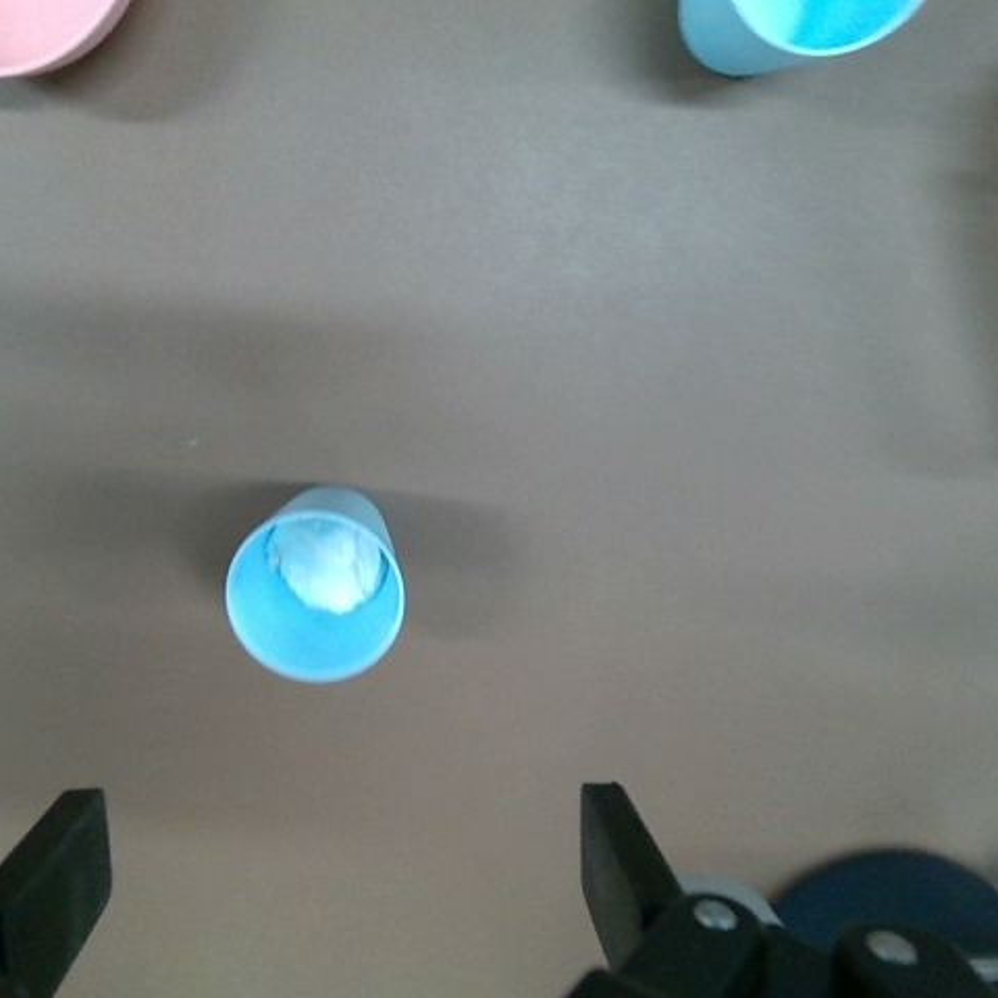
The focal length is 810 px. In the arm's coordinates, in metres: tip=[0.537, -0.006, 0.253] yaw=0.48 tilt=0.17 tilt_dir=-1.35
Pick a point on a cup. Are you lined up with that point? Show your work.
Cup: pixel (734, 36)
Going straight down, the gripper lands at: (394, 482)
Error right in the picture ≈ 0.132 m
Error up in the picture ≈ 0.187 m
Picture right, in the arm's axes = (cos(yaw), sin(yaw)) = (cos(0.48), sin(0.48)) = (0.887, 0.462)
Picture up, in the arm's axes = (-sin(yaw), cos(yaw)) = (-0.462, 0.887)
Move = error right · picture right + error up · picture up = 0.132 · (0.887, 0.462) + 0.187 · (-0.462, 0.887) = (0.031, 0.227) m
Goal = tip + move = (0.537, -0.006) + (0.031, 0.227) = (0.568, 0.221) m
Distance to move = √(0.031² + 0.227²) = 0.229 m
Lined up (within 0.02 m)? 0.229 ≥ 0.02, so no
